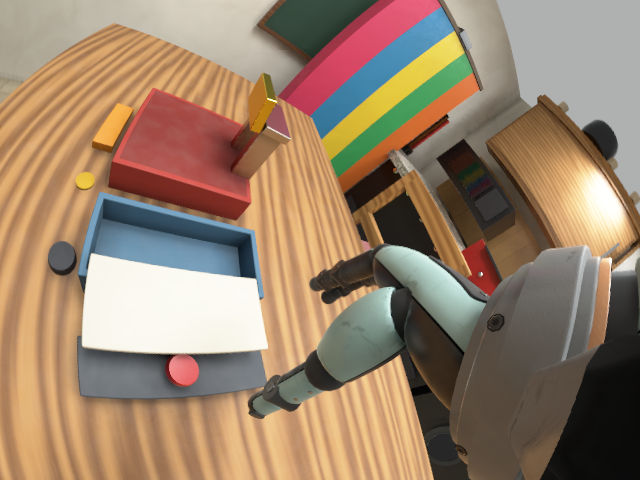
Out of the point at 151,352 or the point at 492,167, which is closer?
the point at 151,352

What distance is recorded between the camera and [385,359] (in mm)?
73

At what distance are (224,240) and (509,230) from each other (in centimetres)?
231.1

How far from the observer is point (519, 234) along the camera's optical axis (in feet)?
5.447

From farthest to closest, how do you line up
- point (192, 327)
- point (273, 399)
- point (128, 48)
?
1. point (128, 48)
2. point (192, 327)
3. point (273, 399)

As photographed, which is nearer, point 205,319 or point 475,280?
point 205,319

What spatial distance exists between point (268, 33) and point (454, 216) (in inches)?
87.24

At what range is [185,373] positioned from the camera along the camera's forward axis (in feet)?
0.701

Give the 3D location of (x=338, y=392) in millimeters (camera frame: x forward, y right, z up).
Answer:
(414, 36, -301)

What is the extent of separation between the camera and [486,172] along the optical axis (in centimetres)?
145.4

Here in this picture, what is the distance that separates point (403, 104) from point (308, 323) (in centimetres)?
140.6

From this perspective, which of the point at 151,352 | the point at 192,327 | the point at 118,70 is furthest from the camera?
the point at 118,70

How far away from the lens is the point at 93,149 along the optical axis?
0.280m

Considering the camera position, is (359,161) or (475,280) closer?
(475,280)

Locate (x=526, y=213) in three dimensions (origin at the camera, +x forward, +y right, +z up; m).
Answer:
(1.712, 1.955, 0.251)

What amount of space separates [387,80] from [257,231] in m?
1.187

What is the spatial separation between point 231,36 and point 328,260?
144.9cm

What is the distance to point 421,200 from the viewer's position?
807 millimetres

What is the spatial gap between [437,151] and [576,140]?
155.9cm

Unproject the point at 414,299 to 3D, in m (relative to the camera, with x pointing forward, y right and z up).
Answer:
(0.070, 0.029, -0.018)

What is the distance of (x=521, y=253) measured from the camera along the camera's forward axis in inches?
63.93

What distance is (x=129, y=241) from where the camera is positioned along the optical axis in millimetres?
273

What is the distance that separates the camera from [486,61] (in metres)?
1.391
